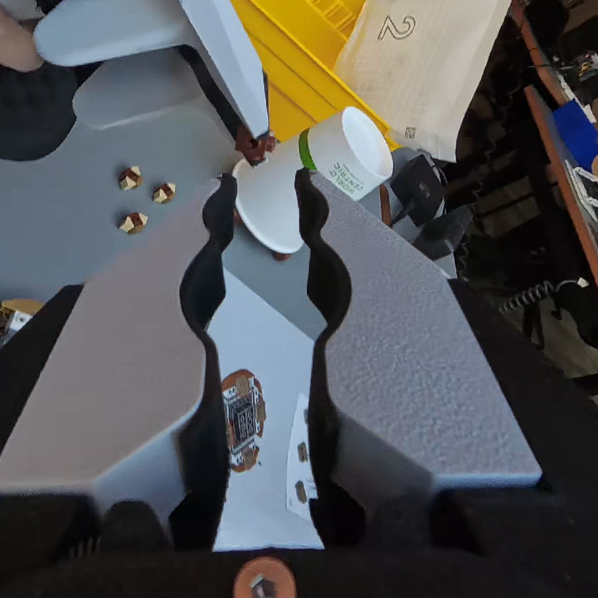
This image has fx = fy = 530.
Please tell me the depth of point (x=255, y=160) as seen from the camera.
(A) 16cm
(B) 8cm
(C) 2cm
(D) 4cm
A
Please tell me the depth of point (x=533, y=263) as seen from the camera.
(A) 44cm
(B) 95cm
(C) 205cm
C
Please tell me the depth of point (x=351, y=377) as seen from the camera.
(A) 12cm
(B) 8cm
B
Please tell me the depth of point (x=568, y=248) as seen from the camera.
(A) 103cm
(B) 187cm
B
